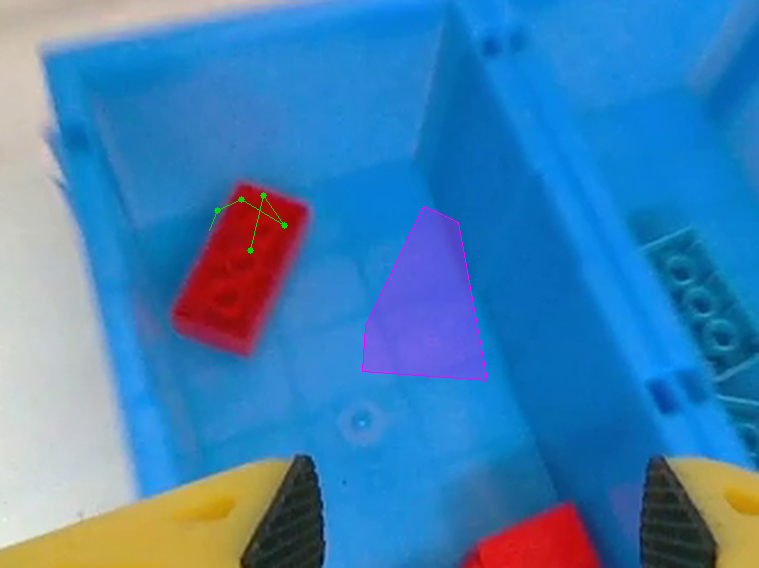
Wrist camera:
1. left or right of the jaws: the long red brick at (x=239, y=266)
Left
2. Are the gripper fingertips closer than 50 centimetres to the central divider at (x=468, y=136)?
Yes
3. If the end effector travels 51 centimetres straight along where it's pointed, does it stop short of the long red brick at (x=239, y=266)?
No
